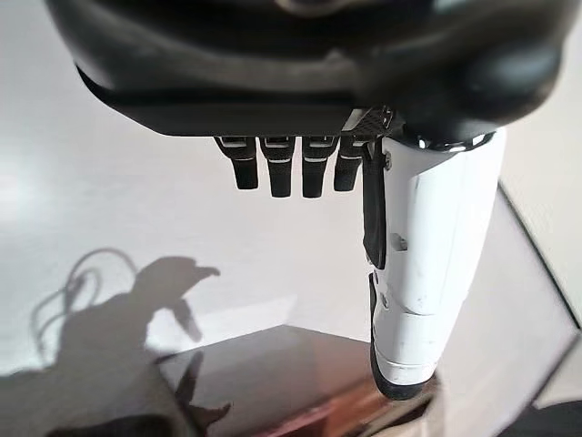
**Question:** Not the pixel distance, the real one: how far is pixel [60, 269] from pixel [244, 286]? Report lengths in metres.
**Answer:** 0.310

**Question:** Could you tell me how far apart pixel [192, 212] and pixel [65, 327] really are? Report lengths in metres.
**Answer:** 0.277

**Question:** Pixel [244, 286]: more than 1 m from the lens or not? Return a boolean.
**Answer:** False

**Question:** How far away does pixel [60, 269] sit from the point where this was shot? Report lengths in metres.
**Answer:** 0.468

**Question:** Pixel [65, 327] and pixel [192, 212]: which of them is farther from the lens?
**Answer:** pixel [192, 212]

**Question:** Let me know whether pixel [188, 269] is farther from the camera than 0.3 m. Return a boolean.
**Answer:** True

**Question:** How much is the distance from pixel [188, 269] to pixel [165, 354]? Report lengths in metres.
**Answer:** 0.149

